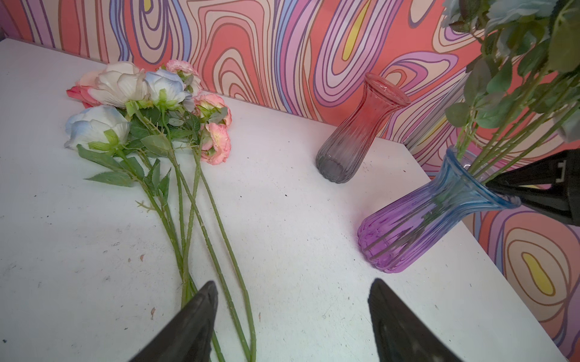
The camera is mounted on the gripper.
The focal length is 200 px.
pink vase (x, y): x=357, y=131
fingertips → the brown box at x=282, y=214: not in view
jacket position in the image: jacket not found
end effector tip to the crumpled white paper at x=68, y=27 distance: crumpled white paper not found
